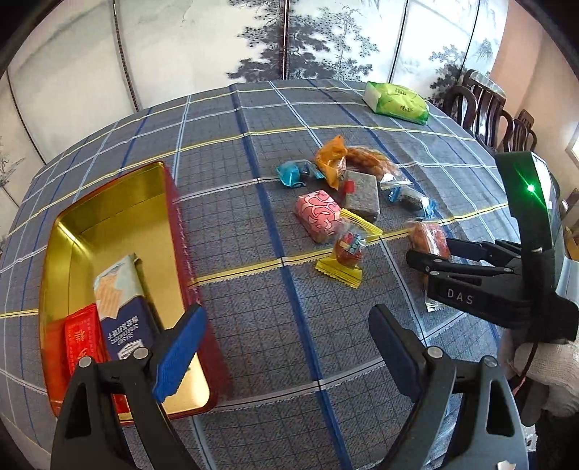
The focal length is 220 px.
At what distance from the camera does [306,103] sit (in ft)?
1.25

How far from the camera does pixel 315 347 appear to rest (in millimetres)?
161

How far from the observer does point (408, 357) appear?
6.6cm

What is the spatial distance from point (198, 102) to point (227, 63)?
9.84 inches

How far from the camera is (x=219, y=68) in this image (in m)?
0.50

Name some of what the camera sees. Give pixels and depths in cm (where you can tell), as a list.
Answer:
- navy cracker pack [121, 318]: 14.4 cm
- red packet [81, 344]
- toffee tin [174, 231]: 15.3 cm

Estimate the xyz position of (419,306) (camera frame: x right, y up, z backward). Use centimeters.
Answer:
(12.4, -5.7, -17.9)

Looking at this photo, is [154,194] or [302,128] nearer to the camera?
[154,194]

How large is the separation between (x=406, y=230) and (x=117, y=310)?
300 millimetres

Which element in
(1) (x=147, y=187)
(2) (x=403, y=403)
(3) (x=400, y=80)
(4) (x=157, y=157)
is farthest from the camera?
(3) (x=400, y=80)

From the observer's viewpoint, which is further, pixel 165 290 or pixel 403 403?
pixel 165 290

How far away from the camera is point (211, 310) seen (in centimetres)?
17.4

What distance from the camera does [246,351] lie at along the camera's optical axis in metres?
0.16

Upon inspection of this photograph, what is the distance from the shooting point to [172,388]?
0.06 m

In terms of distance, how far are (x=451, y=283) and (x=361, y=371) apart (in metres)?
0.10

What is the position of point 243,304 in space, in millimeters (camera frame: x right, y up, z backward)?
(-37, -49, -178)

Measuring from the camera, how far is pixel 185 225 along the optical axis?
8.58 inches

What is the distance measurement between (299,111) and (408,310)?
0.37 meters
